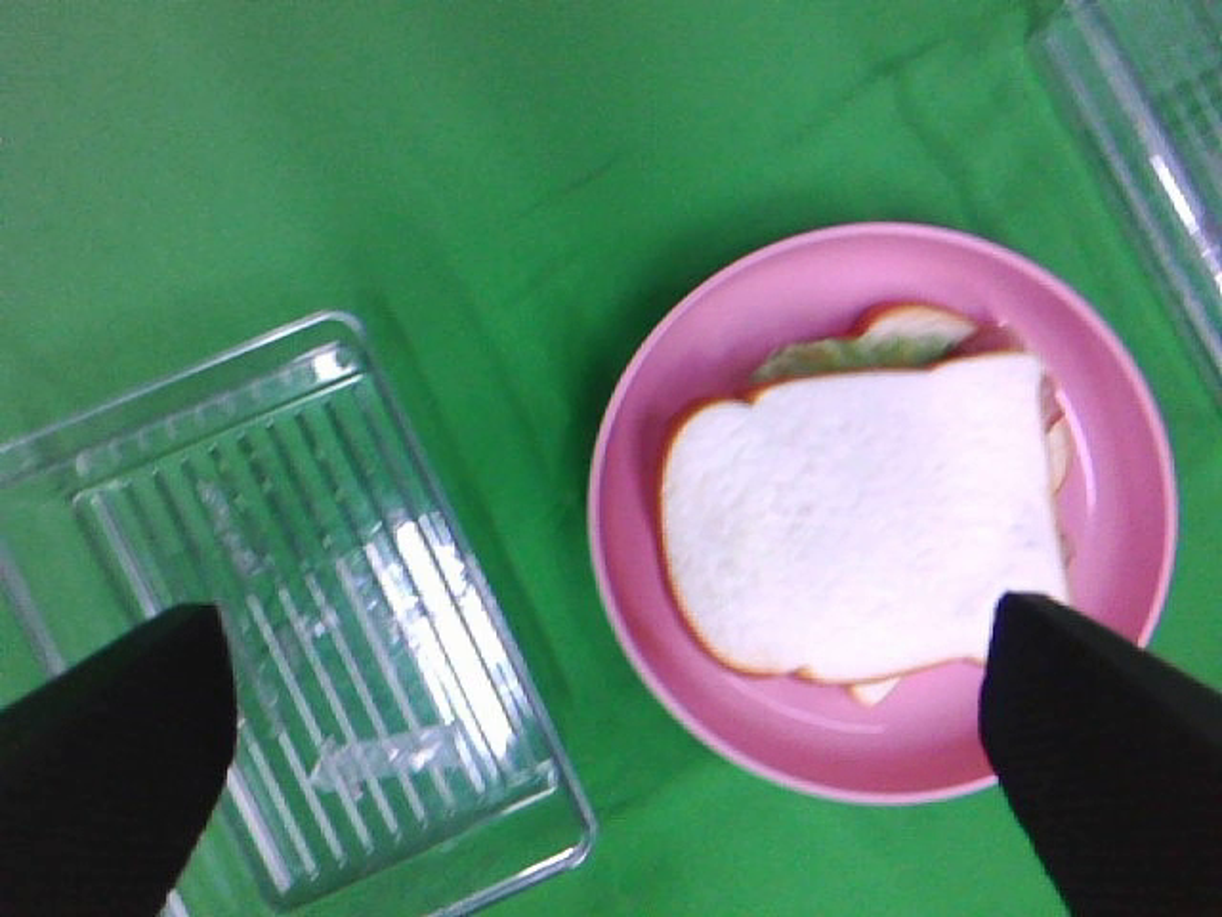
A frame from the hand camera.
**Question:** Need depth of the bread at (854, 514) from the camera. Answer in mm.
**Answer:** Looks like 314 millimeters.

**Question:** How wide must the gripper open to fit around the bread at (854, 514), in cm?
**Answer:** Close to 13.2 centimeters.

